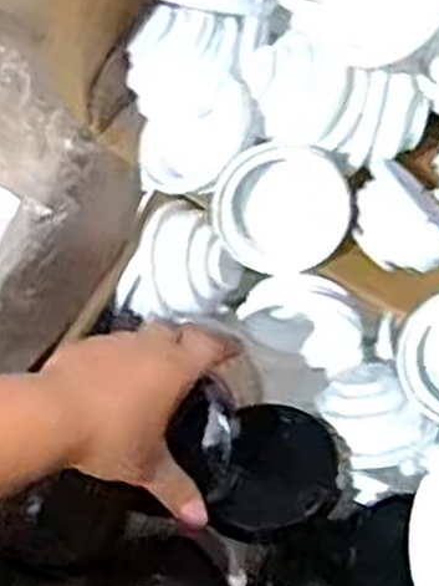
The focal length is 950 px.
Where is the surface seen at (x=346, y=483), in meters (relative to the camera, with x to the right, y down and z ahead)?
(0.073, 0.111, 0.554)

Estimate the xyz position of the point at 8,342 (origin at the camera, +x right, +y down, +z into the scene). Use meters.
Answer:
(-0.138, 0.032, 0.608)

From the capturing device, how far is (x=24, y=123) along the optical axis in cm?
68.3

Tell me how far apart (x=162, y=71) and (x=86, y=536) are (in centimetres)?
30.1

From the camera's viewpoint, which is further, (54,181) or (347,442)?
(54,181)

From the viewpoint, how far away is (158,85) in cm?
63.2

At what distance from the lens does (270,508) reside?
561 millimetres

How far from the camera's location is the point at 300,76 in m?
0.613

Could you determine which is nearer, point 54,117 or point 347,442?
point 347,442

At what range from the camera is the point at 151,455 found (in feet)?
1.632

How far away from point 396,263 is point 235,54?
0.168 metres

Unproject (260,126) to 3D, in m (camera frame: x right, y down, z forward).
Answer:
(0.025, -0.106, 0.623)

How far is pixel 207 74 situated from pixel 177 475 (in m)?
0.263

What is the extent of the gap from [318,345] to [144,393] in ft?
0.722

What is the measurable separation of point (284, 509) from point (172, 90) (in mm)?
278

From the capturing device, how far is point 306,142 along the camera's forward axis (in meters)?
0.621

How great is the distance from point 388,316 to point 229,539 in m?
0.189

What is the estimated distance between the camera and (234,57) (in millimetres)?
622

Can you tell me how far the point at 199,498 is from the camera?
20.69 inches

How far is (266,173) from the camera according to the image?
0.629 metres
